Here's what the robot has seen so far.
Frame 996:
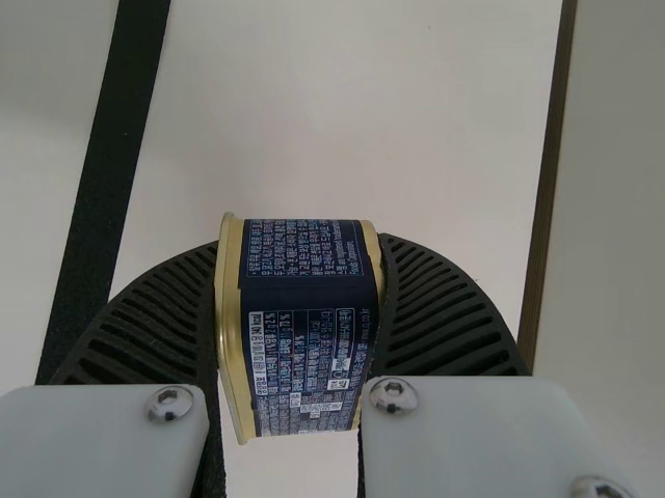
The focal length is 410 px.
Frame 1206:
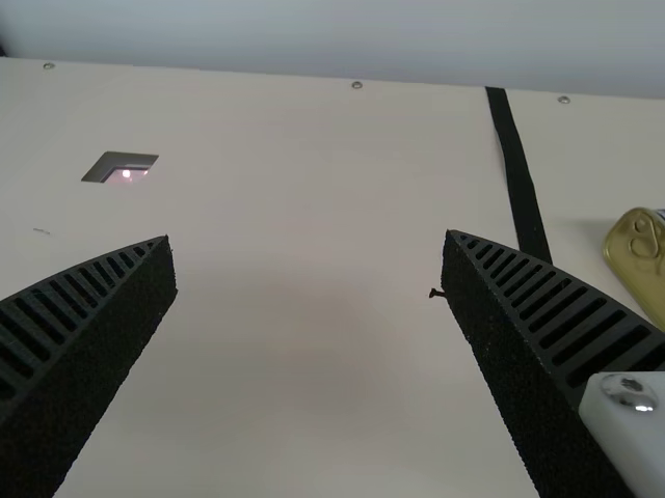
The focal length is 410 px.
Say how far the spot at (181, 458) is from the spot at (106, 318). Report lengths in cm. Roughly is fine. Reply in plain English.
~19 cm
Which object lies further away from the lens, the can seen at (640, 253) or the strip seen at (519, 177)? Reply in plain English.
The strip is farther.
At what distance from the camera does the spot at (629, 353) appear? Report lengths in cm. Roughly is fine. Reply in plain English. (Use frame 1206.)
Looks like 7 cm.
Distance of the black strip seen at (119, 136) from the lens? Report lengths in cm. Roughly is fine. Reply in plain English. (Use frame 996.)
Roughly 22 cm.
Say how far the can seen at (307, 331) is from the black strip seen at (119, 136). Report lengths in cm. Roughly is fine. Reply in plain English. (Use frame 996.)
Straight line: 18 cm.
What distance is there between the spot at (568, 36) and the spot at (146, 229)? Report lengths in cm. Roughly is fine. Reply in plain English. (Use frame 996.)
That's roughly 37 cm.
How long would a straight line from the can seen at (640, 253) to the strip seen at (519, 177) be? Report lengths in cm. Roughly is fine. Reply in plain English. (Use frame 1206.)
14 cm
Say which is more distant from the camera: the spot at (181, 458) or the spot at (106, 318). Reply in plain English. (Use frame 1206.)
The spot at (181, 458) is further away.
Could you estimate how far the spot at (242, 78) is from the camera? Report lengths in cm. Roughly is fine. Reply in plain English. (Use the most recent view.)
Its depth is about 55 cm.
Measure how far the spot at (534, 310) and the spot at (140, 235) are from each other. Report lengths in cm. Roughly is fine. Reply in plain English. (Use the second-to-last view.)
Estimated: 30 cm.
